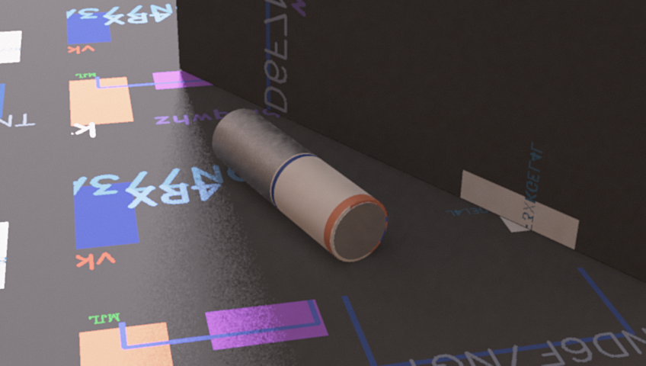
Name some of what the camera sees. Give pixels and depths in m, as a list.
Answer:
- battery (301, 185): 0.276 m

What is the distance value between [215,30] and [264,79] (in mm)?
27

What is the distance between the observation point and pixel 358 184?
12.19 inches

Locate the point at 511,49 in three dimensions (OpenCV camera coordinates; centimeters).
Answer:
(4.9, -3.5, 27.1)

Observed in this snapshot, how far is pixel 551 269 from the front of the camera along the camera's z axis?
271 mm

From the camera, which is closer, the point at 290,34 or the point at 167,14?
the point at 290,34

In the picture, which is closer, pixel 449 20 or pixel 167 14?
pixel 449 20

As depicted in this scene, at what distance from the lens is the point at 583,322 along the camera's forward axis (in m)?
0.25

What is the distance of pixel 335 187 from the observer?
0.887ft

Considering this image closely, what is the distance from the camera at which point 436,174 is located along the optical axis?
1.004 ft

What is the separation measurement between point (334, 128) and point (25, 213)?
0.327 feet

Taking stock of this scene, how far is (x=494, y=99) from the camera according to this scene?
0.28 metres

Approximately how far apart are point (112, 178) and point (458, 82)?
0.350ft

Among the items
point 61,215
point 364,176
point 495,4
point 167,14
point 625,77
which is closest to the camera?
point 625,77

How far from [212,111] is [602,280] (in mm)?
148

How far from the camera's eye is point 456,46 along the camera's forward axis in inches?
11.18

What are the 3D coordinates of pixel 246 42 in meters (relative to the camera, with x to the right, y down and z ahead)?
(-0.026, -0.047, 0.349)

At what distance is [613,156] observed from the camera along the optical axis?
10.21 inches
